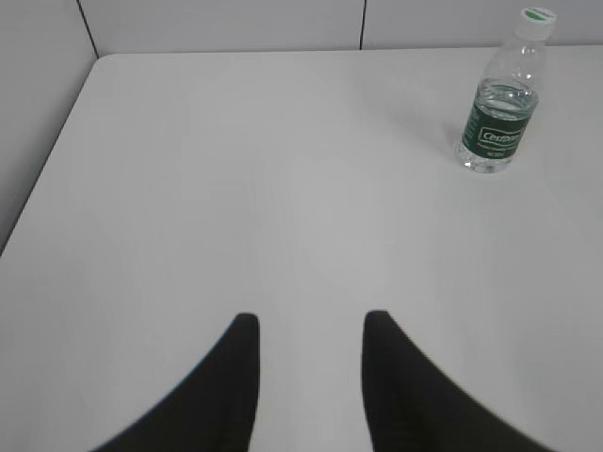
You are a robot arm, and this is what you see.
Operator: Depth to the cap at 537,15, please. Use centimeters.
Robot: 41.6 cm, roughly.
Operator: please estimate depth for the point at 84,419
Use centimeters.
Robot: That's 34.0 cm.
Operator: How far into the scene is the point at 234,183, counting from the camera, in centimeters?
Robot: It's 50.8 cm away.
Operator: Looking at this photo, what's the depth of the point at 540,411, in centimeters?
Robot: Depth: 34.5 cm.
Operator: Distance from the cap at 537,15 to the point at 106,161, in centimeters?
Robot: About 46.2 cm.
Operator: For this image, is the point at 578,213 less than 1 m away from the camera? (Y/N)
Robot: Y
